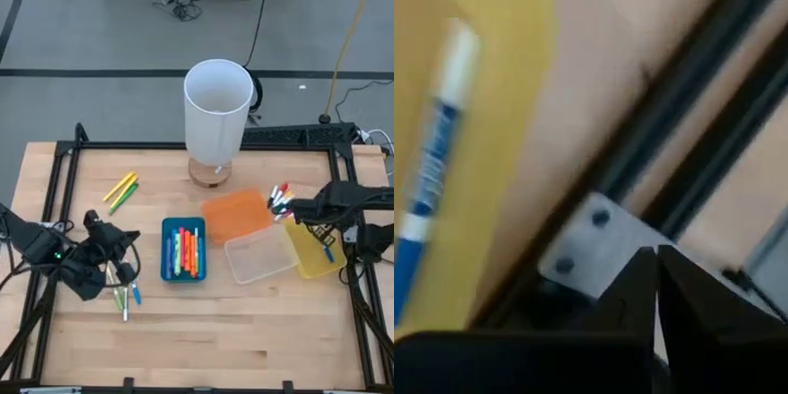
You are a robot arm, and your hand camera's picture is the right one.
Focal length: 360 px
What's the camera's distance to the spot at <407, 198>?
About 163 mm.

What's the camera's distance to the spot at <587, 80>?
About 180 mm.

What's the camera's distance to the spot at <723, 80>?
About 210 mm.

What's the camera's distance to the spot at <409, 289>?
About 172 mm.

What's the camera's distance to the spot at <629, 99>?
About 195 mm.

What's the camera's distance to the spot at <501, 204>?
About 185 mm.

